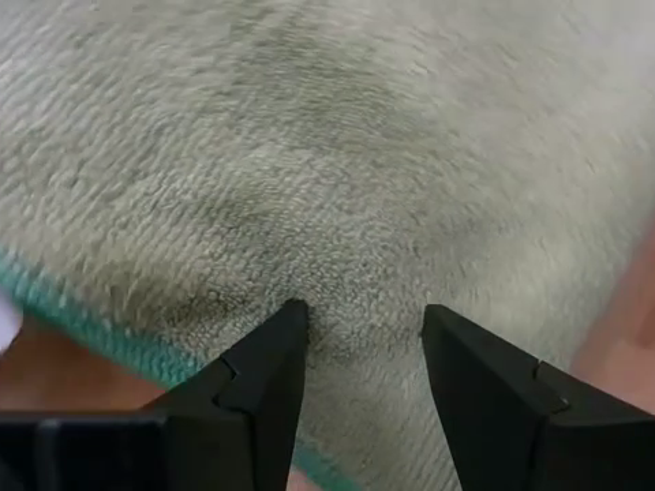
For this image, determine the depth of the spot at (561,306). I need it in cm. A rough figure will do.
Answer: 11 cm
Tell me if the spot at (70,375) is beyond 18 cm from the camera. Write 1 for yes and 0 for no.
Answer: 0
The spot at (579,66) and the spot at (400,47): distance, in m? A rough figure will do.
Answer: 0.05 m
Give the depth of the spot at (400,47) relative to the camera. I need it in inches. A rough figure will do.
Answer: 4 in
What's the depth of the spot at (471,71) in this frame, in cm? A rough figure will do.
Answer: 11 cm
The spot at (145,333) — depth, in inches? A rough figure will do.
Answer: 4 in
